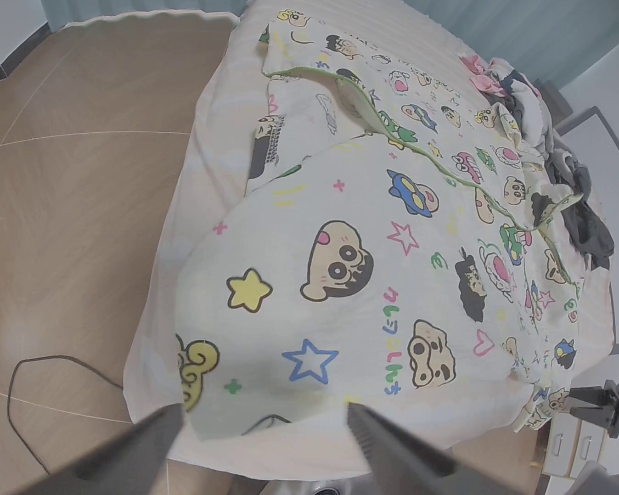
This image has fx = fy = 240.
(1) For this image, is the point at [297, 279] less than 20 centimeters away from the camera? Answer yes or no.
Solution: Yes.
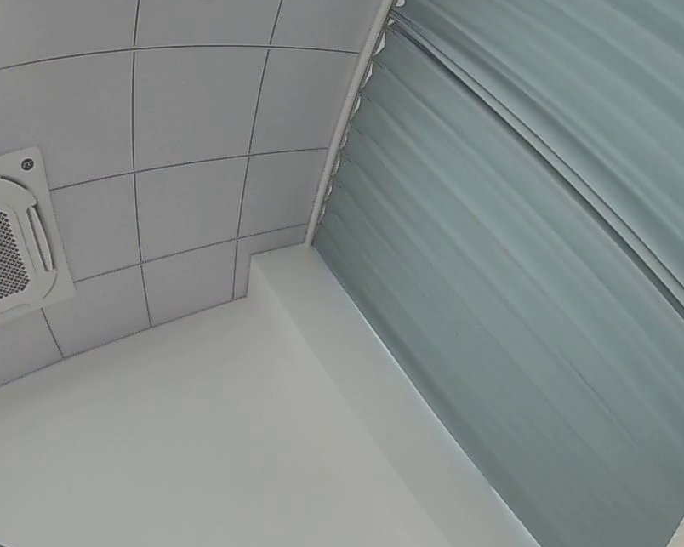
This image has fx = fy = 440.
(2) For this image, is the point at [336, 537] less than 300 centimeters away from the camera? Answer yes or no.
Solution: Yes.
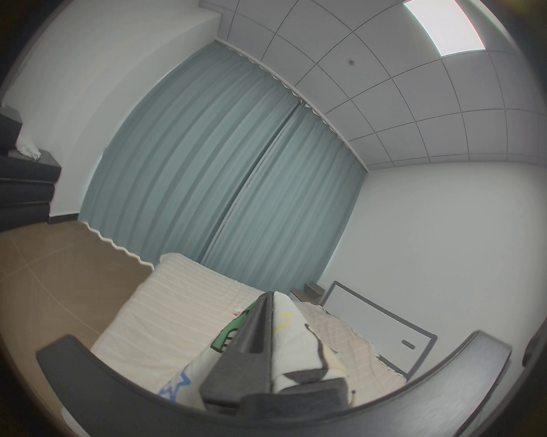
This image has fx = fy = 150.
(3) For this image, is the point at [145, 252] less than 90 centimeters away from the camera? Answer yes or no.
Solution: No.
